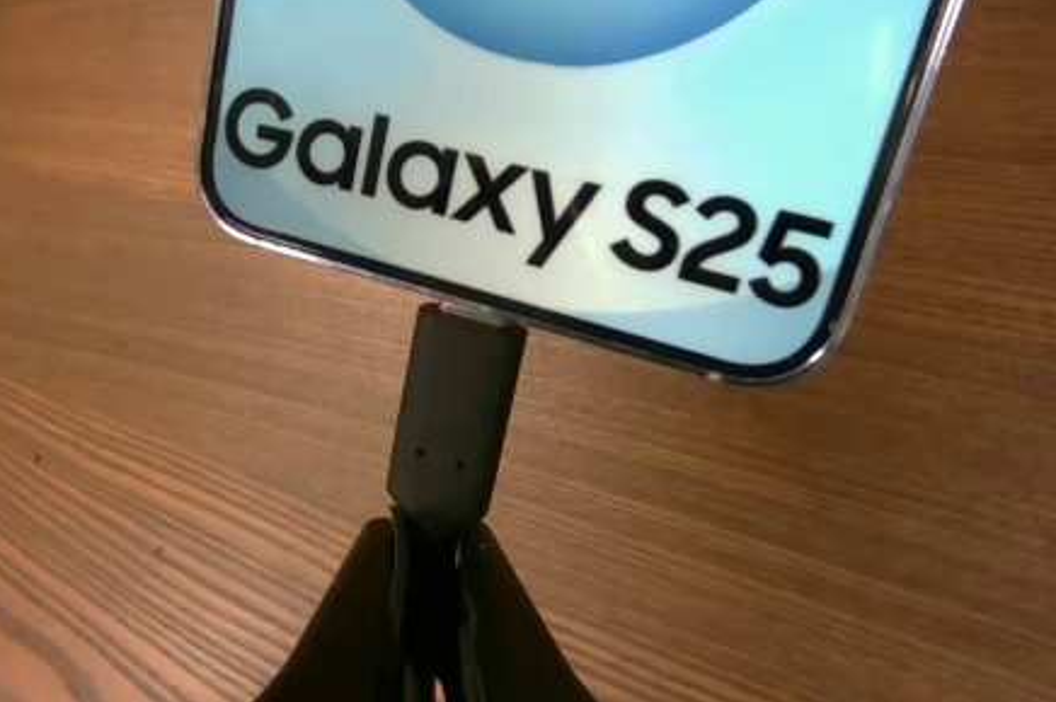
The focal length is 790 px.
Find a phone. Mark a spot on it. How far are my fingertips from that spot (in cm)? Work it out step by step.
Where the fingertips would meet: pixel (428, 555), depth ≈ 9.5 cm
Phone: pixel (580, 39), depth ≈ 7.4 cm
Forward = object depth - fingertip depth = 7.4 - 9.5 = -2.1 cm
Right of the fingertips ≈ 1.4 cm
Down from the fingertips ≈ -5.6 cm
Distance = sqrt(forward^2 + right^2 + down^2) = sqrt((-2.1)^2 + 1.4^2 + (-5.6)^2) = 6.1 cm
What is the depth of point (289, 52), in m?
0.083
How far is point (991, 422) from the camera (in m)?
0.231
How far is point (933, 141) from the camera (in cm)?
25.1
